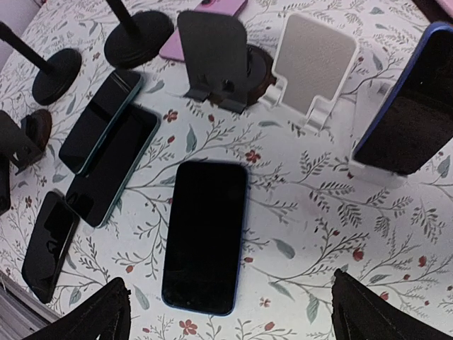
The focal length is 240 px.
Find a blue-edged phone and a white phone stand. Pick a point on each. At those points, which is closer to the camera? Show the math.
Blue-edged phone: at (209, 194), depth: about 22.8 cm
White phone stand: at (316, 54), depth: about 17.4 cm
Comparison: 17.4 < 22.8
Closer to the camera: white phone stand
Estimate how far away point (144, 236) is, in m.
0.233
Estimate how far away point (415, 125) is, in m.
0.140
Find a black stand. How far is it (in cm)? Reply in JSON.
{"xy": [136, 40], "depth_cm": 29.0}
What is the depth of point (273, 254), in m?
0.211
